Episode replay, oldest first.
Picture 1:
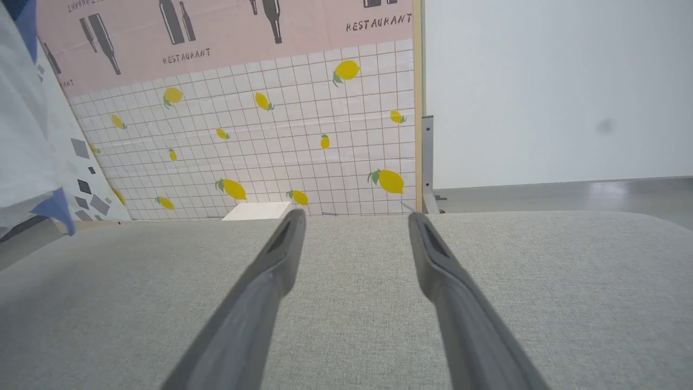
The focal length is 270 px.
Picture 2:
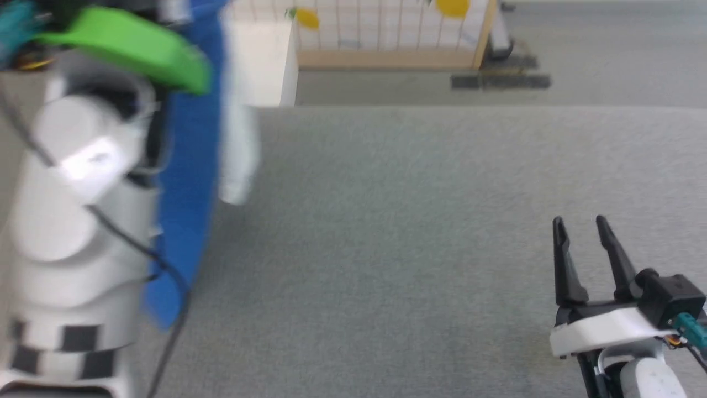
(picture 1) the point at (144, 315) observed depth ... 27.1 centimetres
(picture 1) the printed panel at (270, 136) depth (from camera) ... 90.3 centimetres
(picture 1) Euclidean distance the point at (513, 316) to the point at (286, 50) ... 82.3 centimetres
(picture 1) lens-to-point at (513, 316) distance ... 21.4 centimetres
